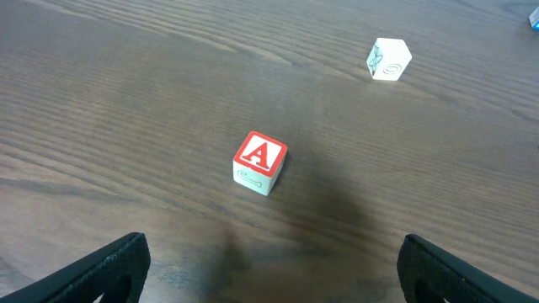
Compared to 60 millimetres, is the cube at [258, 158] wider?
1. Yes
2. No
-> 2
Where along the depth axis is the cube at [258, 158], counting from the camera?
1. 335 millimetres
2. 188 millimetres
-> 2
